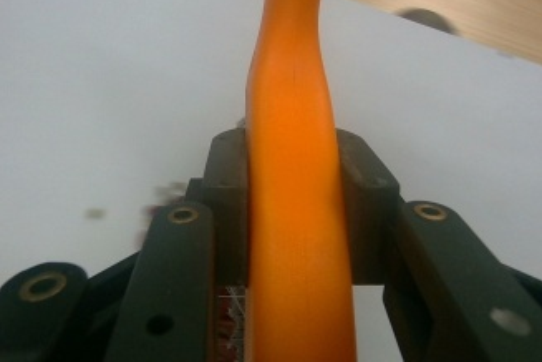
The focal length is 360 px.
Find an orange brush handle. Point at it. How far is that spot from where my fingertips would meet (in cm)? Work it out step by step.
Where the fingertips would meet: pixel (286, 183), depth ≈ 11.2 cm
Orange brush handle: pixel (299, 301), depth ≈ 7.4 cm
Ahead = object depth - fingertip depth = 7.4 - 11.2 = -3.8 cm
Right of the fingertips ≈ 0.0 cm
Down from the fingertips ≈ 2.2 cm
Distance = √(ahead² + right² + down²) = √((-3.8)² + 0.0² + 2.2²) = 4.4 cm
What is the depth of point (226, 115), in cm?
20.8
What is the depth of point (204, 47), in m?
0.23
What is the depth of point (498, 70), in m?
0.23
